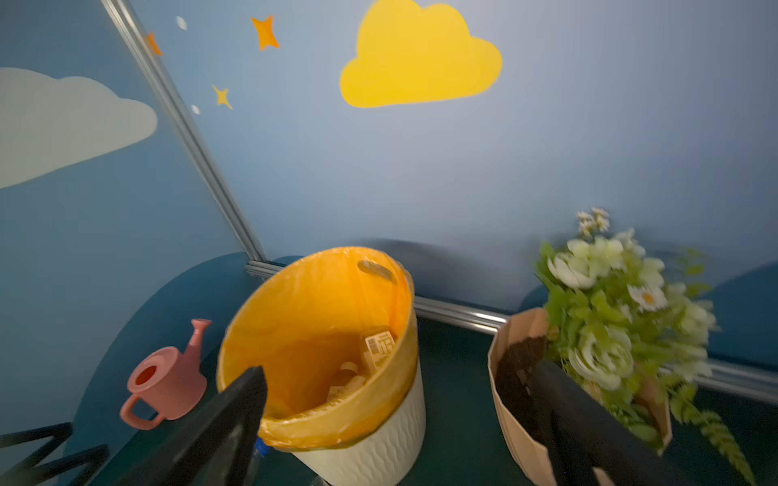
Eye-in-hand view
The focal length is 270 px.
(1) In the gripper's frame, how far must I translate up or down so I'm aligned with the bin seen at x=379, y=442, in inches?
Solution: Down: 11.7 in
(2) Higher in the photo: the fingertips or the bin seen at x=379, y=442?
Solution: The fingertips
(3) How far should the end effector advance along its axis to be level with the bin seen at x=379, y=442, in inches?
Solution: 5.0 in
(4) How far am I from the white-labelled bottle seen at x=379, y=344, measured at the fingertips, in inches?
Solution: 17.3 in
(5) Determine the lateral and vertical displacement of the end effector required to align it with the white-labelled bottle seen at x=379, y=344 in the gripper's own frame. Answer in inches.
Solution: Left: 0.7 in / down: 12.9 in
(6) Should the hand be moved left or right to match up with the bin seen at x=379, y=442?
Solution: Left
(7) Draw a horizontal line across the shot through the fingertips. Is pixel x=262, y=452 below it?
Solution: Yes
